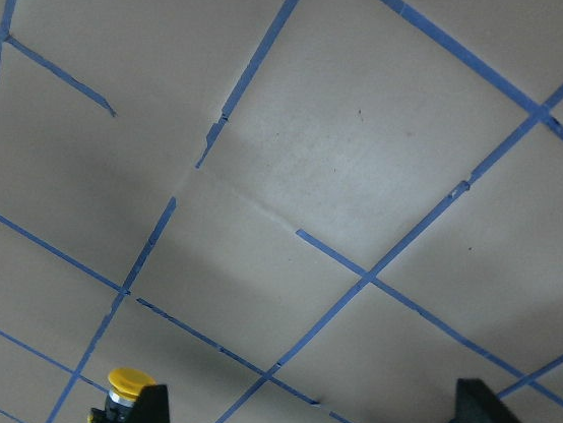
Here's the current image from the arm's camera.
[request] Give the 3D distance separating point (243,412) and point (403,371). Measure in centimetres. Say it as you would aloud.
[reply] Twenty-seven centimetres
[request] Compare point (217,218) with point (286,9): which one is closer to the camera?
[reply] Point (286,9)
[request] How far away from the viewer does point (403,371) sit, in centimetres? Say it as you would aloud.
[reply] Sixty-three centimetres
